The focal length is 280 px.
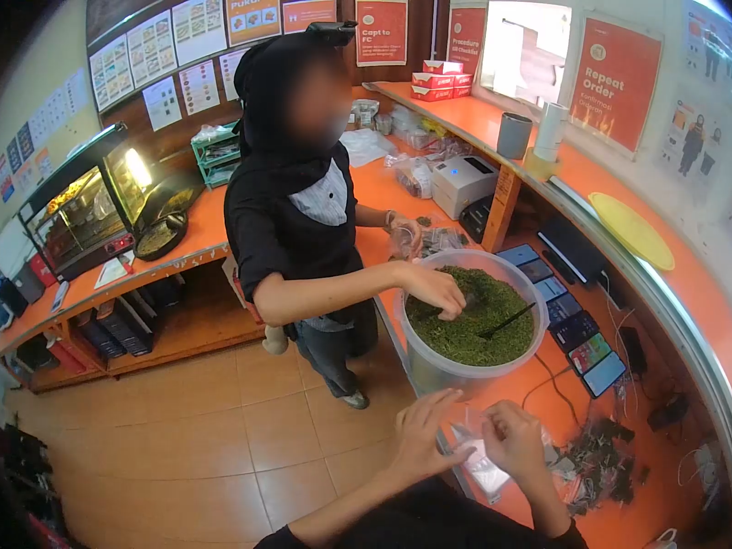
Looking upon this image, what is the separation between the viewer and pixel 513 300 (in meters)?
0.46

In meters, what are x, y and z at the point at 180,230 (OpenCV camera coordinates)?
(-0.906, -0.217, 1.139)

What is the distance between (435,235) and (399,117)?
0.99 meters

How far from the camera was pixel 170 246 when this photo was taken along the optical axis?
112.9 centimetres

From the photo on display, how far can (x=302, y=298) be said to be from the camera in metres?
0.43

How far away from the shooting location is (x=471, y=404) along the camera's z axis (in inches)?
20.57

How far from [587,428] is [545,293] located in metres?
0.41

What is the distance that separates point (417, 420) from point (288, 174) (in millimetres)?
495

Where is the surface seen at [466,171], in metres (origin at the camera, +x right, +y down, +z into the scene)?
(0.337, -0.356, 0.877)

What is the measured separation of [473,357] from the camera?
390 millimetres

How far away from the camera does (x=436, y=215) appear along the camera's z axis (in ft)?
3.33

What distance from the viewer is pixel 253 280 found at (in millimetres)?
467

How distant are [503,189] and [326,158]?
0.47 meters

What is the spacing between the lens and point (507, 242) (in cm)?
83.6

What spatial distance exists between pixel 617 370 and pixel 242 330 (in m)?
1.69

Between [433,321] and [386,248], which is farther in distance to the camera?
[386,248]

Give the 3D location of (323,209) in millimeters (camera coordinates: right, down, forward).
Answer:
(-91, -138, 586)

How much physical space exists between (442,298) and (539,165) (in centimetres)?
45.8

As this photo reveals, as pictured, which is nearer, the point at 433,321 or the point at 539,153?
the point at 433,321

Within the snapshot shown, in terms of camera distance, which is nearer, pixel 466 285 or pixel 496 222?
pixel 466 285

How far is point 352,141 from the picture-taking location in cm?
138.2

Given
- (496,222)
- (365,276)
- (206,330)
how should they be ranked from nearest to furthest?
(365,276) → (496,222) → (206,330)

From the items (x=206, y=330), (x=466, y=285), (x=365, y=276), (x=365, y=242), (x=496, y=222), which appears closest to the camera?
(x=365, y=276)
